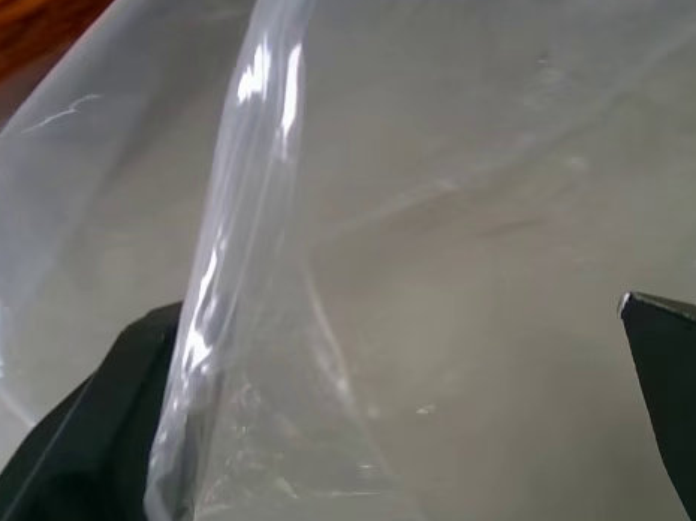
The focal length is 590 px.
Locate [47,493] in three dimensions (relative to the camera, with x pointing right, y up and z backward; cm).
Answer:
(-3.0, -2.4, -6.0)

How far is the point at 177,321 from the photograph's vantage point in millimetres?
81

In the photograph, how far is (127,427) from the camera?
6.6cm

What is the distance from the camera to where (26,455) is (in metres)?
0.064

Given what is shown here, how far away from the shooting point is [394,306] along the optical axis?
0.145 m

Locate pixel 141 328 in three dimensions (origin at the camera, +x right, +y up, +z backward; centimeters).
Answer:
(-2.7, -0.9, -7.9)

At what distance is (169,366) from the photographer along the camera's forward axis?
77 millimetres

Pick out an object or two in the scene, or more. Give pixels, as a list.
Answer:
- bag [502,147]

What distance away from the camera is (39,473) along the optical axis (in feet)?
0.200

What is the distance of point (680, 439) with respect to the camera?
0.265 feet

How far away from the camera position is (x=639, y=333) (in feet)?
0.304
